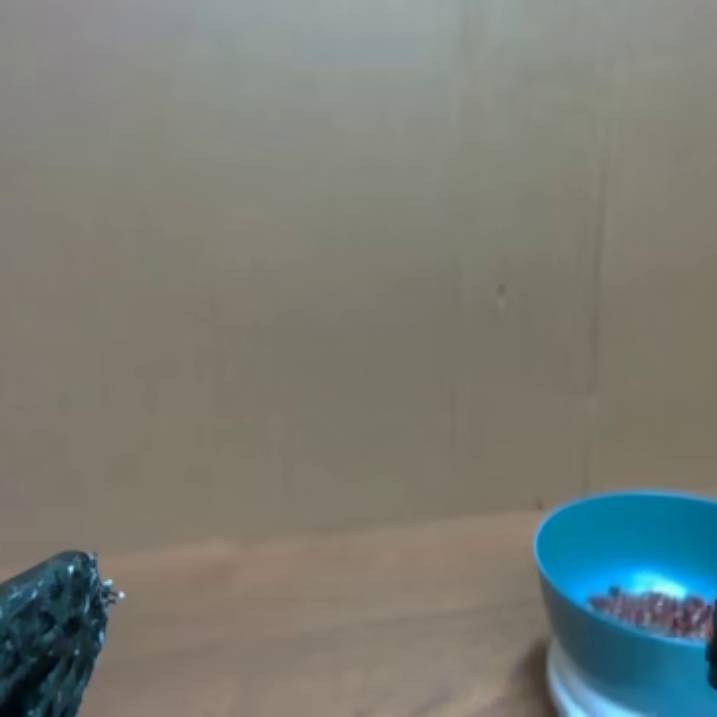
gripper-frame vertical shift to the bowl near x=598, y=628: 19.5 cm down
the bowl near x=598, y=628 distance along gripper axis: 16.4 cm
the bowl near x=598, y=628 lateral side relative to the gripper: Right
